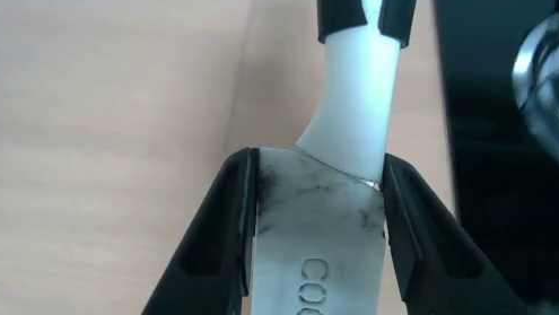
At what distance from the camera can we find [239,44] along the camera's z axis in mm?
424

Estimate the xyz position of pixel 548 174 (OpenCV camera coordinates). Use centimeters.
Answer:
(25.3, 1.6, 33.7)

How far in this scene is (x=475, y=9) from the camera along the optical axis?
0.449 meters

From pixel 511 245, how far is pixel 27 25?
550 mm

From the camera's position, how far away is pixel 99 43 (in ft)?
1.384

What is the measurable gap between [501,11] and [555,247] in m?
0.292

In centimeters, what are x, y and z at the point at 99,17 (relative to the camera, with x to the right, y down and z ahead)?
(-20.8, -16.2, 44.0)

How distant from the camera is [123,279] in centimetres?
29.3

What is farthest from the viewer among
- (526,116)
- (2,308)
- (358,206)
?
(526,116)

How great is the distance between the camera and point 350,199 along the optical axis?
0.409ft

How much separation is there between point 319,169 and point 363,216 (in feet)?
0.071

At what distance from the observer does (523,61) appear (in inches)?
15.61

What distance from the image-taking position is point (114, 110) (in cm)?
37.8

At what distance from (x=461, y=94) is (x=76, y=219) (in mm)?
391

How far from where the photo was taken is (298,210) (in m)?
0.126

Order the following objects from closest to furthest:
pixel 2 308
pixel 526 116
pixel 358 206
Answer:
pixel 358 206
pixel 2 308
pixel 526 116

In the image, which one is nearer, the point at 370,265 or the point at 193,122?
the point at 370,265

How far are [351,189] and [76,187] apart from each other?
29.5cm

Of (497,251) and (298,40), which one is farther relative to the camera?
(298,40)

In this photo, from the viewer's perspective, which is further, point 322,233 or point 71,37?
point 71,37

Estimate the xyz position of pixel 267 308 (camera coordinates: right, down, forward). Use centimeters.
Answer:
(-0.4, 5.3, 12.7)

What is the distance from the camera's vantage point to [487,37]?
423 mm

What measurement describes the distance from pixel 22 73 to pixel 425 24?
451 millimetres
